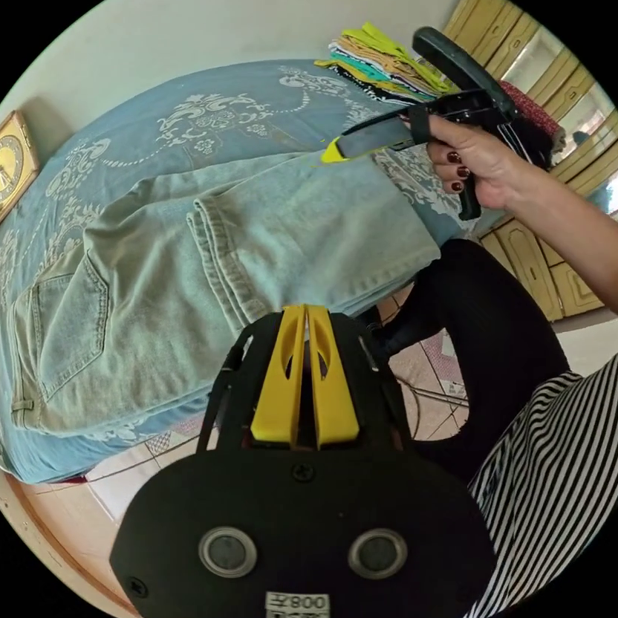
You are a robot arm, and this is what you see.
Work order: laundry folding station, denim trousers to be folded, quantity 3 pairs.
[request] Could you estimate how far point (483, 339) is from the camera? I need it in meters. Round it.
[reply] 0.37 meters.
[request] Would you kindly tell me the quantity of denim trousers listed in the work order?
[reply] The work order lists 3 pairs of denim trousers.
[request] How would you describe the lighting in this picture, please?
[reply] Soft, fairly even indoor light
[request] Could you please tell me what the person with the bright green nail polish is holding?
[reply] The nail polish is actually dark red, and the person is holding a black gripper device with a yellow tip.
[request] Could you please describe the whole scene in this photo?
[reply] A pair of light-wash jeans lies partly folded on a bed with a blue, white-patterned cover, near a stack of colourful folded fabric. A person in a striped top holds a black gripper with a yellow tip, while another black gripper with yellow jaws is in the foreground. Wooden furniture with mirrors stands in the background on the right.
